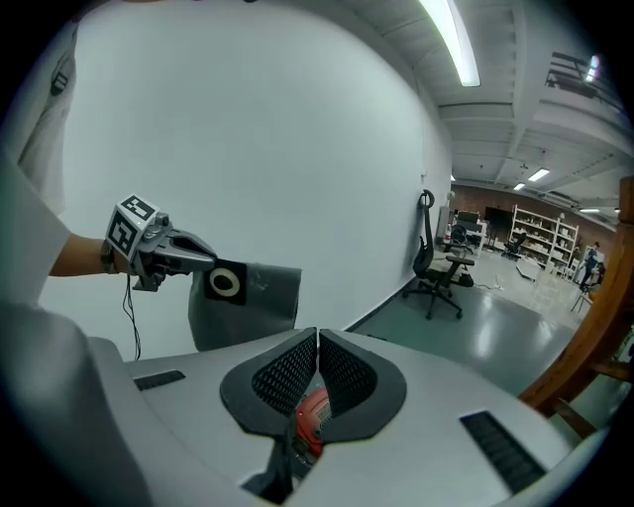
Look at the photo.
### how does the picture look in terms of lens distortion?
strong fisheye with dark corners

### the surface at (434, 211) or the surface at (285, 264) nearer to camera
surface at (285, 264)

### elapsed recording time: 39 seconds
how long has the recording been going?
39 seconds

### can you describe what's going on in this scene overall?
it's a wide fisheye view of an indoor workspace with a big white wall on the left and an open room on the right. a person's arm reaches in from the left with a device covered in black and white markers, next to a grey item with a ring on a dark square. farther back there are desk chairs, white shelves and someone near the right edge.

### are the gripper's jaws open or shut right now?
they look closed or very nearly closed, with the tips almost touching.

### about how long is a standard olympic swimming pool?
an olympic pool is 50 metres long.

